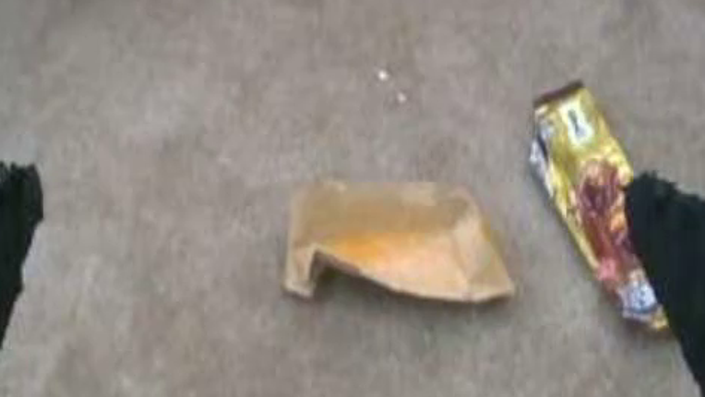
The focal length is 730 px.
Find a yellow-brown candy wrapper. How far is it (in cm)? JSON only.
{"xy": [592, 196], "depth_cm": 60.3}
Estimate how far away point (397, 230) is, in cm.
56.8
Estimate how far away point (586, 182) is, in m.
0.61
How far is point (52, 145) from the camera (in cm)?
77.5
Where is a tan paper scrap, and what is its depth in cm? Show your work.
Pixel: (395, 241)
Edge pixels: (288, 237), (497, 244)
Apparent size = sqrt((497 - 288)^2 + (244 - 237)^2) = 209 px
Real size ≈ 16.4 cm
Distance = focal length * real size / apparent size = 730 * 16.4 / 209 = 57.3 cm
